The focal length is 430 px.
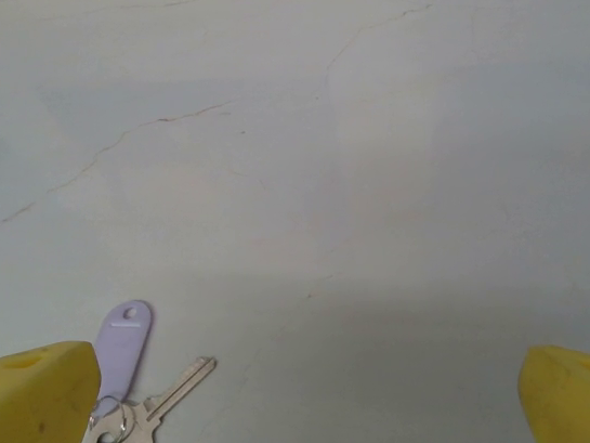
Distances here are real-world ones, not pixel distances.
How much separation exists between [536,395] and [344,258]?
10.6cm

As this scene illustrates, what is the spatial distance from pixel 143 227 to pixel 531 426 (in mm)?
187

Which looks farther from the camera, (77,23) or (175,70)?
(77,23)

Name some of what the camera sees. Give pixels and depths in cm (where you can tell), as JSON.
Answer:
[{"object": "bench", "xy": [391, 169], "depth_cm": 21.4}, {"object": "small split ring", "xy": [107, 421]}]

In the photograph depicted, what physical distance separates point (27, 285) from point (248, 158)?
12.8cm

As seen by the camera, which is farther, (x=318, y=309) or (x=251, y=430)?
(x=318, y=309)

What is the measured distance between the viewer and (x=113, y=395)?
0.168 meters

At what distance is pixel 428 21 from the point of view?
0.291m

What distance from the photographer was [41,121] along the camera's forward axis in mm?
298

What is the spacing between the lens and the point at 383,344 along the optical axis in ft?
0.530

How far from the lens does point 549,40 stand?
255mm

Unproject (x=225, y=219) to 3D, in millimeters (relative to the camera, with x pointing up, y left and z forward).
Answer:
(1, 35, 214)

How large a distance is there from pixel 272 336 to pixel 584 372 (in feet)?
0.378

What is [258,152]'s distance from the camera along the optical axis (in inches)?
9.42

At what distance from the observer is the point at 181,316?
0.184 metres

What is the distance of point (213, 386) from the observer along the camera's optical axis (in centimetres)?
16.4

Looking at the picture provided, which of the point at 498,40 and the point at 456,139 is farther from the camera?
the point at 498,40

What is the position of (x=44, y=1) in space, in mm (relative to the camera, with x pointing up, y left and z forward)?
(226, 257, 433)
